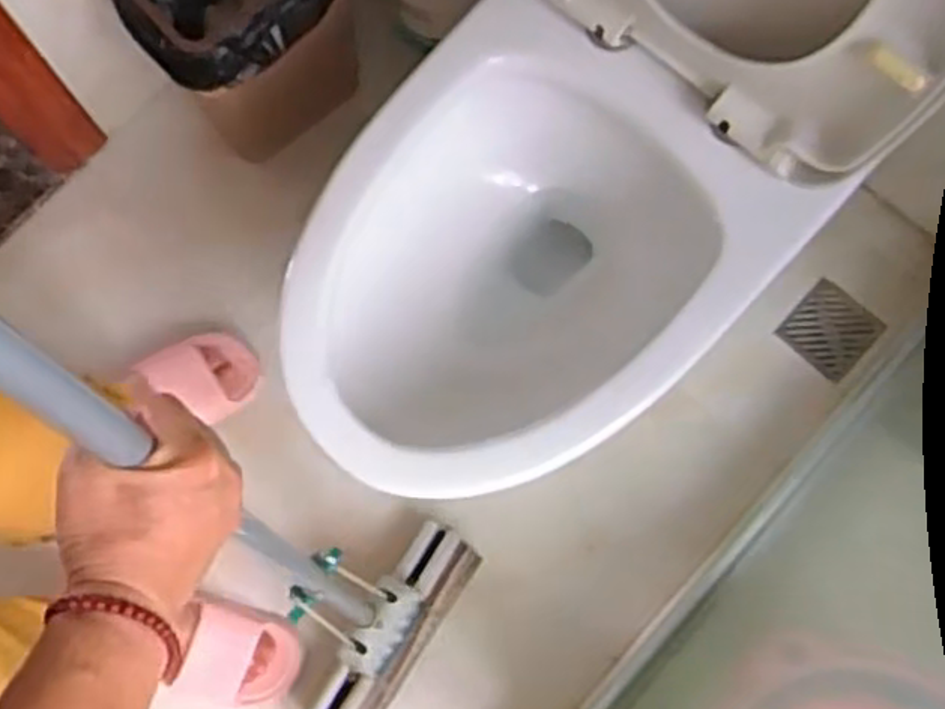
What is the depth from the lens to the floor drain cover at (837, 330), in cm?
127.5
